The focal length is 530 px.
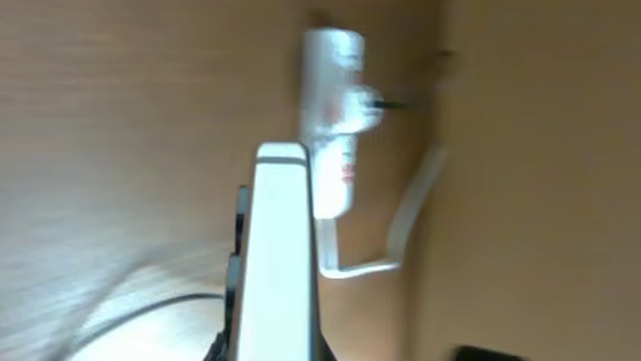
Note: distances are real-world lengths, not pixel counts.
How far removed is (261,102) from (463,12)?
515 mm

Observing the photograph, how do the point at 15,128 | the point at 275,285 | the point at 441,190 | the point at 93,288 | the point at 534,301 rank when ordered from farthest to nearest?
the point at 441,190 > the point at 534,301 > the point at 93,288 > the point at 15,128 > the point at 275,285

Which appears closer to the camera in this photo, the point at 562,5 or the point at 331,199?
the point at 331,199

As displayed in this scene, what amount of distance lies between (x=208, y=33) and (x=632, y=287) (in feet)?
2.320

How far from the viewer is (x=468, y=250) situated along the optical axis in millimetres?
921

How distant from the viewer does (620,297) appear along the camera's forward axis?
80.0 centimetres

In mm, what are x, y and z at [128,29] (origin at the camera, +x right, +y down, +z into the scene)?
(-136, -106, 359)

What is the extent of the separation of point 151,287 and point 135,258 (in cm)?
3.2

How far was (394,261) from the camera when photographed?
0.842m

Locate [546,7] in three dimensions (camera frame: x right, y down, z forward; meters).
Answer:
(0.335, -0.259, 0.801)

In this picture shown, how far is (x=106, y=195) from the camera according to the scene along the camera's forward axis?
1.202ft

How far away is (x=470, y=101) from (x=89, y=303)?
69.5 cm

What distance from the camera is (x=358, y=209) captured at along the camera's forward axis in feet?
2.328

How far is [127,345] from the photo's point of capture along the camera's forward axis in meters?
0.406

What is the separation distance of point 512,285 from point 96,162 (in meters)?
0.733

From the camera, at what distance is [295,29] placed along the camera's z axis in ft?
1.721

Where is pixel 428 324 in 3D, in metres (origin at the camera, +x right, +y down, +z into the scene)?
(0.194, 0.263, 0.985)

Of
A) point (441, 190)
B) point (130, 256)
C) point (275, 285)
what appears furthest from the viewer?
point (441, 190)

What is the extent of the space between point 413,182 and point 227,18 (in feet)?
1.613

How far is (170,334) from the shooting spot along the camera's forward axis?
44.7 centimetres

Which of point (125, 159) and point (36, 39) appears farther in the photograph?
point (125, 159)

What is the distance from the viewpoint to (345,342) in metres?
0.744

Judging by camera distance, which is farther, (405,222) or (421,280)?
(421,280)
